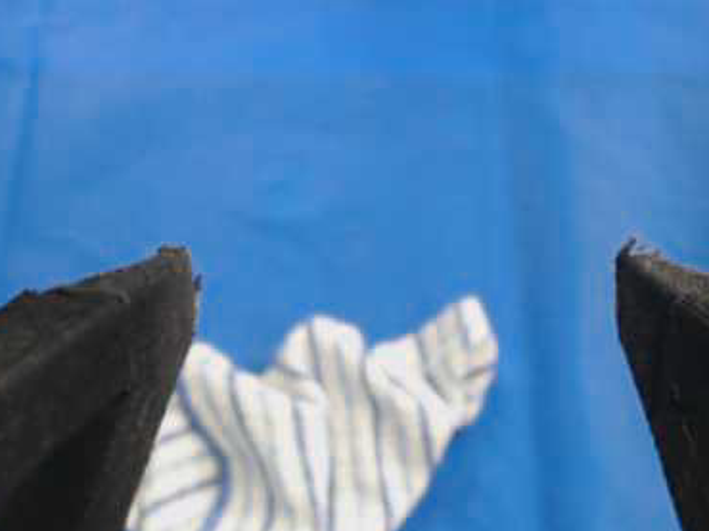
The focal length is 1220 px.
Along the camera's viewing axis, the towel near x=313, y=493 is 0.575 m out.
Taking depth into account, the towel near x=313, y=493 and point x=294, y=121 are 0.243 m apart.
Point x=43, y=125 sits 0.721 m from the camera.
In this image, the depth of point x=598, y=413 is roughly 0.645 m.
Of point x=146, y=420 and point x=294, y=121, the more distant from the viewpoint is point x=294, y=121.
From the camera's viewpoint, the farther of point x=112, y=125 and point x=545, y=507 is point x=112, y=125.
From the lens, point x=564, y=403 is about 0.647 m away.
